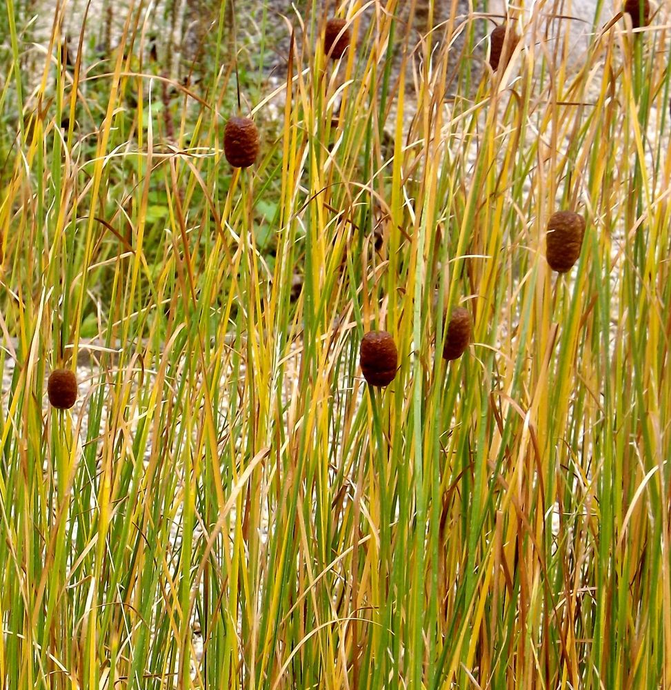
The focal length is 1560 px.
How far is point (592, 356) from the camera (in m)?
1.21
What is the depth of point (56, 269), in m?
1.18
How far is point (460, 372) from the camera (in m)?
1.11
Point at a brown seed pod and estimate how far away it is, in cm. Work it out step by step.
Pixel: (564, 240)
Opposite edges: (558, 272), (569, 211)
Size in the image = sqrt((569 - 558)**2 + (272 - 211)**2) = 62 px
Actual size ~ 3.8 cm
Distance = focal length * actual size / size in the image = 1560 * 3.8 / 62 = 95.6 cm
